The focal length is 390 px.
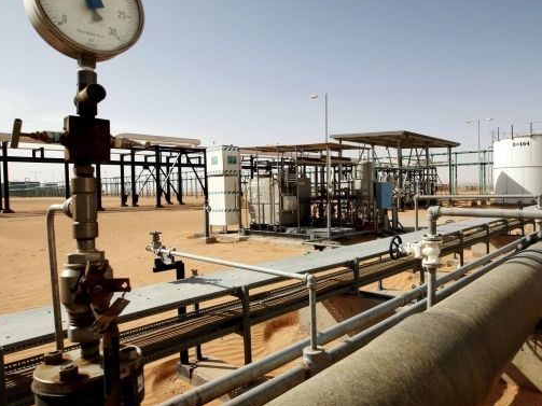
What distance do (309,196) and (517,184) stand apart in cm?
961

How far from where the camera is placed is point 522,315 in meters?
2.22

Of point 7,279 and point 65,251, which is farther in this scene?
point 65,251

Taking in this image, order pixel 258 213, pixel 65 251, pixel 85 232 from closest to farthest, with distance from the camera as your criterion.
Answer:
pixel 85 232, pixel 65 251, pixel 258 213

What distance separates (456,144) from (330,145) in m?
6.93

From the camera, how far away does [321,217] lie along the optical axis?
16.0 m

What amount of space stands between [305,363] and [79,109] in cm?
140

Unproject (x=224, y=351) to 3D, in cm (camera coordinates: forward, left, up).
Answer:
(528, 60, -198)

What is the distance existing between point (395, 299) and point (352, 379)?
49.0 inches

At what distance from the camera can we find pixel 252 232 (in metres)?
14.3

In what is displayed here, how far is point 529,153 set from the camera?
15965 millimetres

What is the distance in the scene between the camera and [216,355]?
5141mm

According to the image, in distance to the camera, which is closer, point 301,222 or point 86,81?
point 86,81

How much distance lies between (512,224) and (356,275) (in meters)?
5.87

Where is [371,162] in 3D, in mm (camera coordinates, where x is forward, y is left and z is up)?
(14047, -3728, 1509)

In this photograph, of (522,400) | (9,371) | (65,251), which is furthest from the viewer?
(65,251)

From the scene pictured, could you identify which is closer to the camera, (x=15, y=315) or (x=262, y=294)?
(x=15, y=315)

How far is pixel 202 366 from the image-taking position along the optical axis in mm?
4627

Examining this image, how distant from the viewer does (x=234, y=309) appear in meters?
3.61

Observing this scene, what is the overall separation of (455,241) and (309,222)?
9.08 metres

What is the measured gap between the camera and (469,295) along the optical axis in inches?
82.8

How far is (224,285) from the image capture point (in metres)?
3.61

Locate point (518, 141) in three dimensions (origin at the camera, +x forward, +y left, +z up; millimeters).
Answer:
(16325, -11082, 2736)
